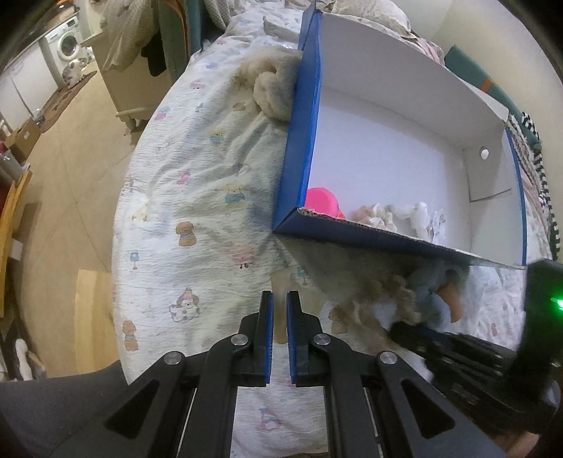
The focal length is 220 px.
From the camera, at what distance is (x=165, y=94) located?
593 mm

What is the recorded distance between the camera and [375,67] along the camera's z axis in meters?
0.185

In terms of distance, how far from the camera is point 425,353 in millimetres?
117

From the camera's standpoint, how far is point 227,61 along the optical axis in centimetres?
28.6

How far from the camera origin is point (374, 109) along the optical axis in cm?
25.3

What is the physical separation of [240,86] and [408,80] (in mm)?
244

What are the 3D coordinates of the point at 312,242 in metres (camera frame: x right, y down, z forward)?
(0.033, 0.003, 0.218)

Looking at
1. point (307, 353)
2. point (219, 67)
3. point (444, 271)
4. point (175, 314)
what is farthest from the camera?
point (219, 67)

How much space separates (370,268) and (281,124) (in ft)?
0.685

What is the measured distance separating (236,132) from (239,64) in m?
0.185

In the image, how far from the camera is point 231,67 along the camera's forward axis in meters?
0.280

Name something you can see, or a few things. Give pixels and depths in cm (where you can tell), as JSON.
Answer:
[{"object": "pink toy", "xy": [322, 203], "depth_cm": 19.8}, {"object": "washing machine", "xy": [67, 46]}, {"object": "beige fluffy toy", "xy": [271, 88], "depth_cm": 22.1}, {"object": "blue cardboard box", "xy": [303, 116]}]

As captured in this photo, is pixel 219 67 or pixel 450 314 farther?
pixel 219 67

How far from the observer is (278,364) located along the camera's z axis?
0.172m

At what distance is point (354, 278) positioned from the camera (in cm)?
21.3

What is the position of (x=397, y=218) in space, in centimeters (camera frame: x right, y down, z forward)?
(14.4, -2.6, 23.6)

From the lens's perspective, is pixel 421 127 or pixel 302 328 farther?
pixel 421 127

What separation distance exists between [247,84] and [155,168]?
0.616ft
